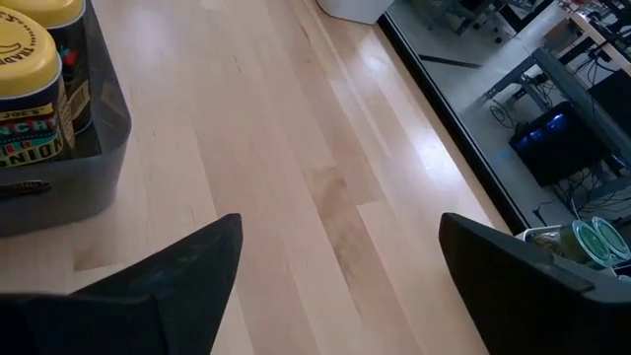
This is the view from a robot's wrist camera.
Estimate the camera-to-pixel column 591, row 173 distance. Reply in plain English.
264.0 cm from the camera.
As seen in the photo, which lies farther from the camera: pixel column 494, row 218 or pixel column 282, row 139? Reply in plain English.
Pixel column 494, row 218.
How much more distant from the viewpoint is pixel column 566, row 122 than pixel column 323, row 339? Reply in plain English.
About 224.6 cm.
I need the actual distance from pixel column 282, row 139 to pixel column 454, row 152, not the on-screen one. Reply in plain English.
Approximately 28.4 cm.
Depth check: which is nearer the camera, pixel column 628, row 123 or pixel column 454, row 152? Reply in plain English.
Looks like pixel column 454, row 152.
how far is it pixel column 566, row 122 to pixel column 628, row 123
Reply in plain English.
That's roughly 43.3 cm.
